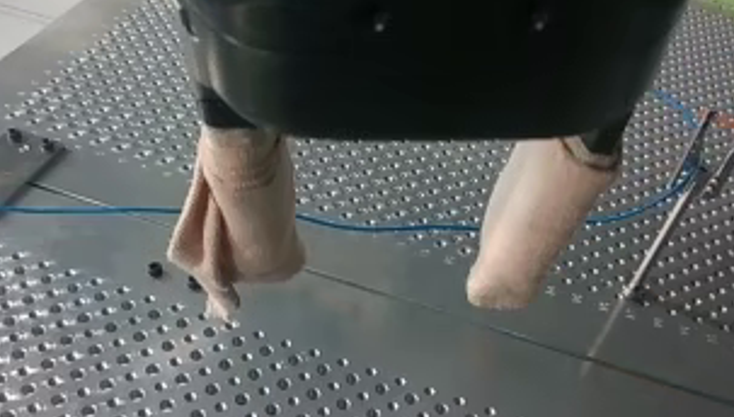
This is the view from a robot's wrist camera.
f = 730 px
### Does the camera see pixel 32,195 from a shorter distance than pixel 156,30?
a. No
b. Yes
b. Yes

### which one closer to camera, pixel 396,406 or pixel 61,178?
a. pixel 61,178
b. pixel 396,406
b. pixel 396,406

### What's the range from the camera to pixel 473,250?
a. 21 cm
b. 35 cm
c. 58 cm
d. 96 cm
c. 58 cm

### Find the depth of pixel 364,316.
a. 14 cm
b. 27 cm
c. 52 cm
c. 52 cm

